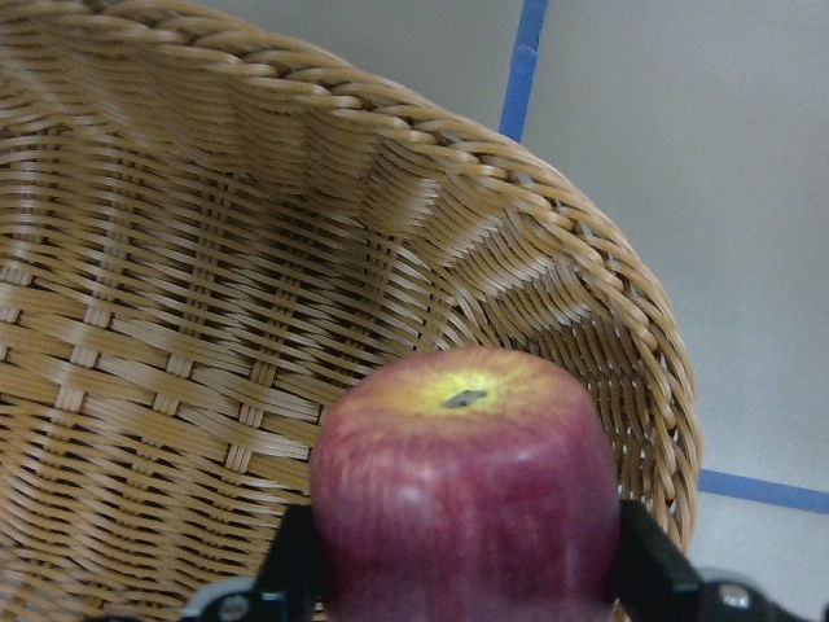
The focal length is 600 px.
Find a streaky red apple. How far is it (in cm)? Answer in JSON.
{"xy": [464, 498], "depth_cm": 12.4}
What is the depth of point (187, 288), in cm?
23.0
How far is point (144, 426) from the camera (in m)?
0.230
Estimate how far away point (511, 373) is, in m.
0.153
